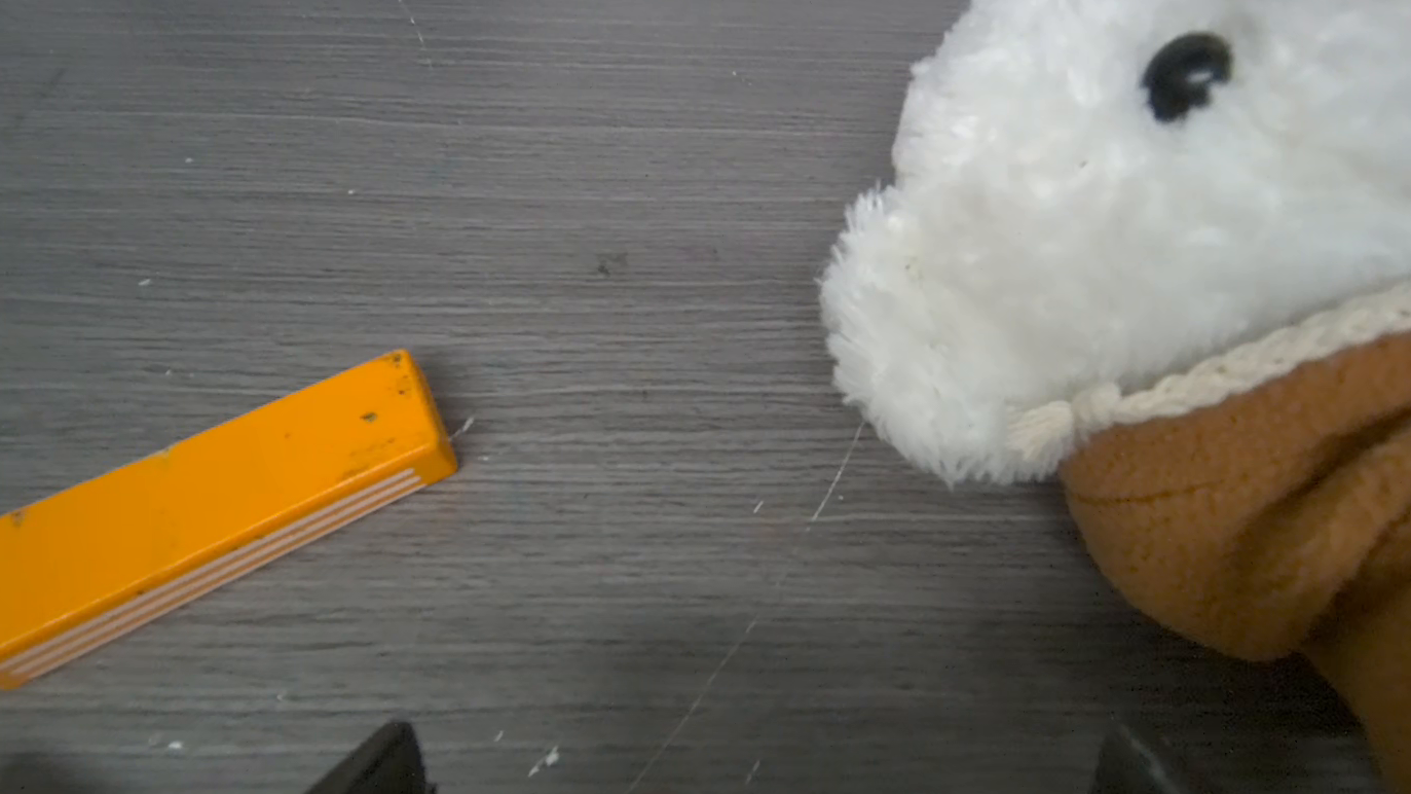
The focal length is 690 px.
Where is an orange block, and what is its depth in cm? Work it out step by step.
Location: (73, 570)
Opposite edges: (152, 456), (215, 586)
Size in pixels = sqrt((215 - 152)^2 + (586 - 456)^2) = 144 px
Physical size ≈ 3.0 cm
Distance from the camera = focal length * physical size / size in pixels = 690 * 3.0 / 144 = 14.4 cm
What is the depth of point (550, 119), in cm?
23.6
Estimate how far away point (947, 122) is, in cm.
14.2
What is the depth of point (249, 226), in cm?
20.3
